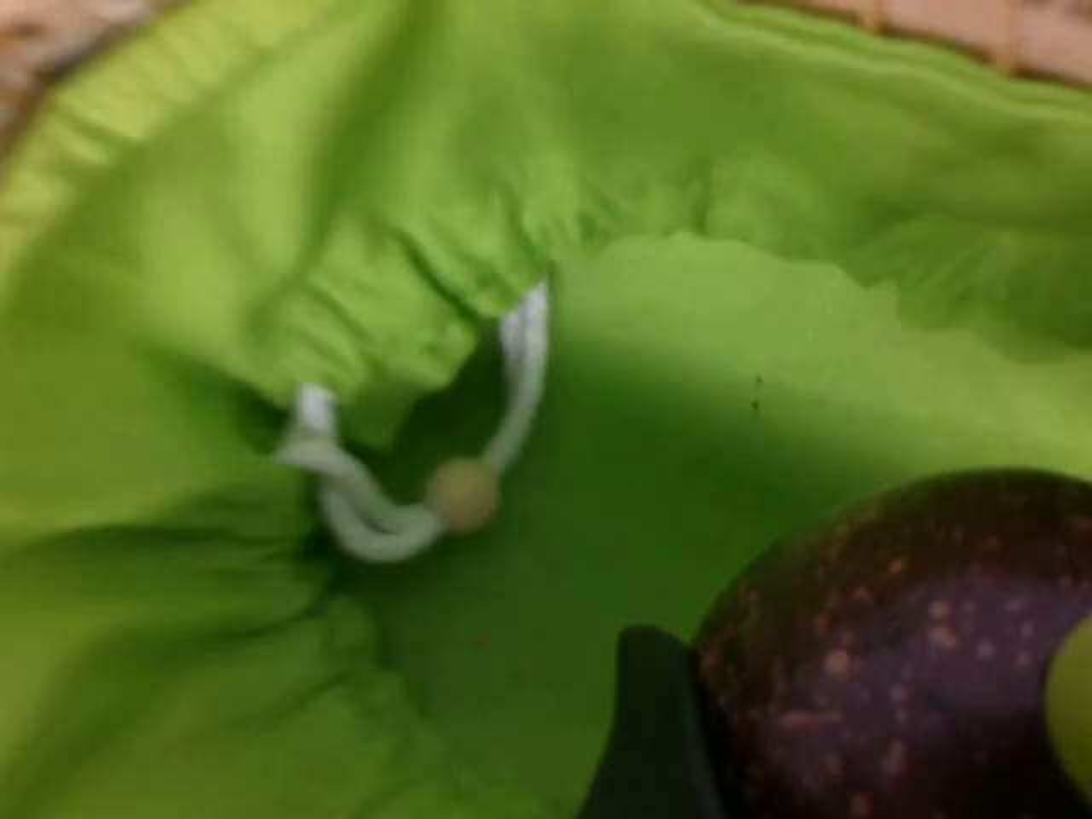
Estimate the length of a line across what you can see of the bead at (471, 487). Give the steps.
Physical span ~ 1.4 cm
Edge pixels: (437, 514), (493, 472)
Apparent span = sqrt((493 - 437)**2 + (514 - 472)**2) = 70 px
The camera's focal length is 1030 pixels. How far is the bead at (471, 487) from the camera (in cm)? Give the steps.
Distance from the camera = focal length * physical span / apparent span = 1030 * 1.4 / 70 = 20.6 cm
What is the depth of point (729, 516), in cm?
20.8
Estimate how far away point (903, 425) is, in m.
0.209
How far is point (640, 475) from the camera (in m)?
0.209
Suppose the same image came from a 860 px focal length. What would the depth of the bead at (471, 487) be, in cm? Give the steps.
Distance from the camera = focal length * physical span / apparent span = 860 * 1.4 / 70 = 17.2 cm
